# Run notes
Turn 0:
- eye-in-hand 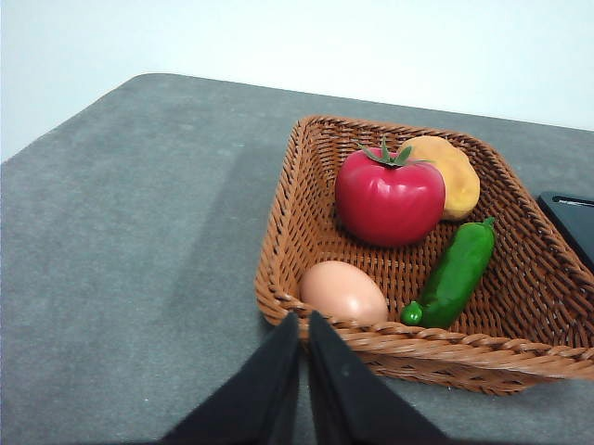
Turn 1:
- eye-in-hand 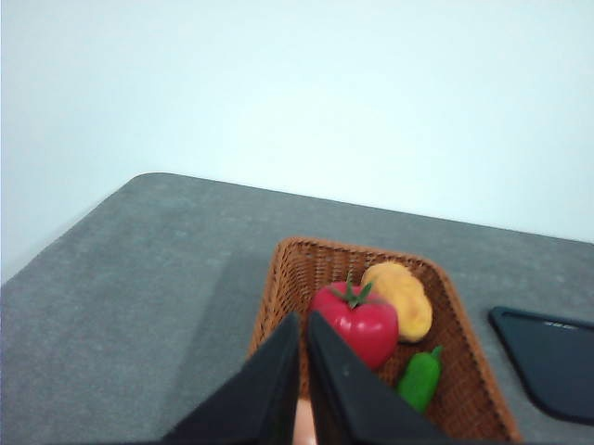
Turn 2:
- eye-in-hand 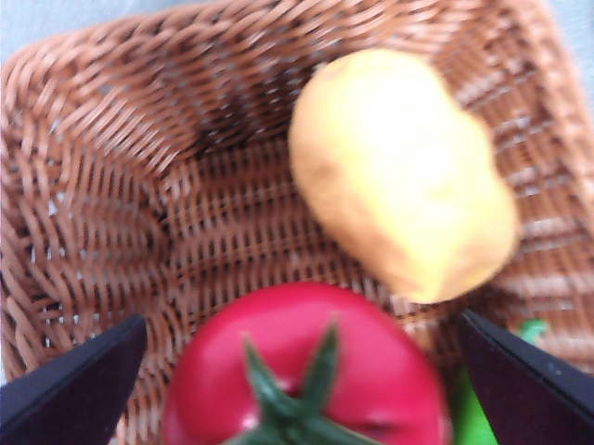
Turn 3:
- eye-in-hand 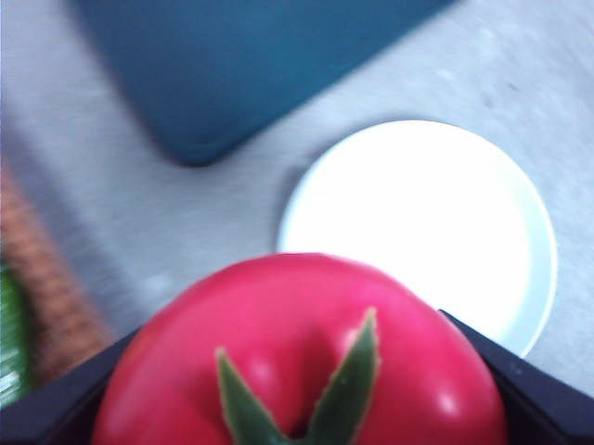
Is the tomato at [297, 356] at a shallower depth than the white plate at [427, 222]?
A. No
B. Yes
B.
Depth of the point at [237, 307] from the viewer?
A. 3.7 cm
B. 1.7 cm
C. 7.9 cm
C.
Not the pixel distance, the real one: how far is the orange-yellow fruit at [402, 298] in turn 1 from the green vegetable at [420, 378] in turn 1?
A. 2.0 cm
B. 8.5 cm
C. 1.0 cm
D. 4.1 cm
B.
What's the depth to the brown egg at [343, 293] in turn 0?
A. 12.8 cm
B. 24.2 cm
B.
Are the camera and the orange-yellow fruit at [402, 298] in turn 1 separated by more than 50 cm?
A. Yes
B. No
B.
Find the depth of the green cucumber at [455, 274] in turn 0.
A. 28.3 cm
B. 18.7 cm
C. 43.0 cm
A.
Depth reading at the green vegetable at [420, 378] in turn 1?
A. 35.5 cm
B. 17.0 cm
A.
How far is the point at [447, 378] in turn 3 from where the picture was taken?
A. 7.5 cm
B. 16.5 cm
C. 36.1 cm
A.
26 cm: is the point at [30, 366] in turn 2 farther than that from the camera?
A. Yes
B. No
B.
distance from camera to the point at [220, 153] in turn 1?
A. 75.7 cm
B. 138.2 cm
A.
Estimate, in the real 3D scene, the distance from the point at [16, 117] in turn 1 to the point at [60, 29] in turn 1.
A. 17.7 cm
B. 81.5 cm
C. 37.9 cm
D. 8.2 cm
A.
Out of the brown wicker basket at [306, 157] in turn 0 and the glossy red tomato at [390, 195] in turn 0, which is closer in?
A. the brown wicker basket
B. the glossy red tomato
B.
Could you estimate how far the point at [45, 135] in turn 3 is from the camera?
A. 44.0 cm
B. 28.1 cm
B.
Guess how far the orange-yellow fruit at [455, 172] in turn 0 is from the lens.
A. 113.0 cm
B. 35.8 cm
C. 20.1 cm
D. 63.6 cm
B.
